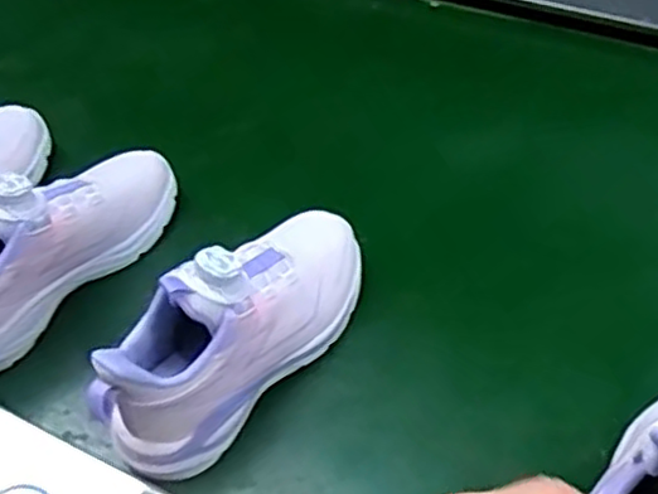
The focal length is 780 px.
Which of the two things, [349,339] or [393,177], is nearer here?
[349,339]

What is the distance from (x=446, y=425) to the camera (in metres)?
0.524

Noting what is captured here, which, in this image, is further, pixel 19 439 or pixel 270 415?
pixel 19 439

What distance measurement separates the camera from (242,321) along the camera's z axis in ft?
1.609

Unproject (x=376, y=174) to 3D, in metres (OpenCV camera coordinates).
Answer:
(0.045, -0.068, 0.732)

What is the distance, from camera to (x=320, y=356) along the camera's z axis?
0.562m

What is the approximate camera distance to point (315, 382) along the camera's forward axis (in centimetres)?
55.2

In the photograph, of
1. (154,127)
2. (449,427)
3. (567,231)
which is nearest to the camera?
(449,427)

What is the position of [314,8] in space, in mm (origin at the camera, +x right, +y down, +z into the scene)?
(-16, -260, 835)

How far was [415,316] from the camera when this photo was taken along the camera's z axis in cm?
57.2

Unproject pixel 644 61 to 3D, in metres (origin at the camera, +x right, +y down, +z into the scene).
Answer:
(0.313, -0.184, 0.748)

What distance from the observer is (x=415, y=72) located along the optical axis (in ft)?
2.524

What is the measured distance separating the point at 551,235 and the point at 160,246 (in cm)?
31.6

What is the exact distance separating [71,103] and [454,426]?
50.4 cm

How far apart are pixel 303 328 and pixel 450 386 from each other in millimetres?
108

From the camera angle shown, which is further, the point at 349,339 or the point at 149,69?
the point at 149,69

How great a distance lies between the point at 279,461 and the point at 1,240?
23.7cm

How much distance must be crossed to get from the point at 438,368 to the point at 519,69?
1.141ft

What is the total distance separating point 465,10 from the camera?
0.824 meters

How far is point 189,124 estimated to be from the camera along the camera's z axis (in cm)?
77.4

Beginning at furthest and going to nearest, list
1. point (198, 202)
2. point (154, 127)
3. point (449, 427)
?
point (154, 127) > point (198, 202) > point (449, 427)

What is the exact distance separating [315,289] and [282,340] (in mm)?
47

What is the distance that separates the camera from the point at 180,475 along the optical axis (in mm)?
502
